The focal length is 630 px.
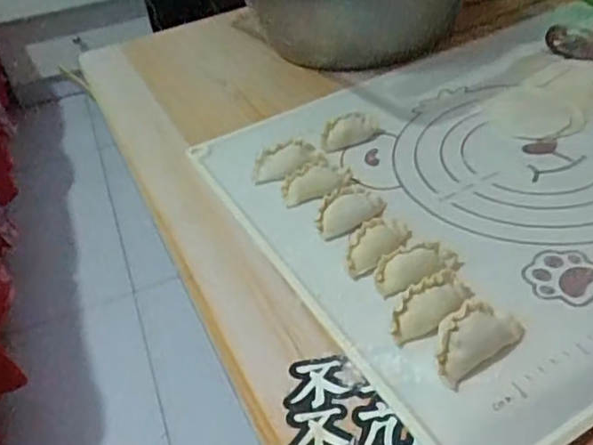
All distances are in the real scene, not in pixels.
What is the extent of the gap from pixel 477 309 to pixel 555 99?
0.950ft

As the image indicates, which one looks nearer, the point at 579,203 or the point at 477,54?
the point at 579,203

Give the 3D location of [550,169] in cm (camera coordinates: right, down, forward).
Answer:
(20.0, -4.2, 48.9)

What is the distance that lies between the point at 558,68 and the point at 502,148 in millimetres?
146

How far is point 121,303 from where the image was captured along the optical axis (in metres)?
1.26

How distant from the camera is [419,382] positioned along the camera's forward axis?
1.147 feet

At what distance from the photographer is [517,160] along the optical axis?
506 mm

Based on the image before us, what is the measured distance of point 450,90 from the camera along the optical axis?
607 millimetres

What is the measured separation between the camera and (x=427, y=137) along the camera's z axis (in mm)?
552

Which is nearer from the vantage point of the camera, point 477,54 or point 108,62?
point 477,54

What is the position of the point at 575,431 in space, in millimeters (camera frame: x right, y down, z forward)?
(147, 110, 327)

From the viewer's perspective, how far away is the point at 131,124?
0.63 meters

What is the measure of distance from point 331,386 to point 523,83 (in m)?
0.39

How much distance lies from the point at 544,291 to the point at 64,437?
83.6 cm

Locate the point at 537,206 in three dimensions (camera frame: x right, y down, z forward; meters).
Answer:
(0.179, -0.012, 0.462)

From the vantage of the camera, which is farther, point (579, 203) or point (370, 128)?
point (370, 128)

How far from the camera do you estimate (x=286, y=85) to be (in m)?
0.69

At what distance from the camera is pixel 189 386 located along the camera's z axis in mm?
944

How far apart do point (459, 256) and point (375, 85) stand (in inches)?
10.34

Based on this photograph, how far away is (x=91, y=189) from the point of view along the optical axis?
1.54m

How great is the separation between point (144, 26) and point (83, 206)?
0.63 metres

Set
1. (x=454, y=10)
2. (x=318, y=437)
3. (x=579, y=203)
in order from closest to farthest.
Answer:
(x=318, y=437), (x=579, y=203), (x=454, y=10)

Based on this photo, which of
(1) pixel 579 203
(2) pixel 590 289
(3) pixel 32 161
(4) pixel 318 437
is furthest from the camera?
(3) pixel 32 161
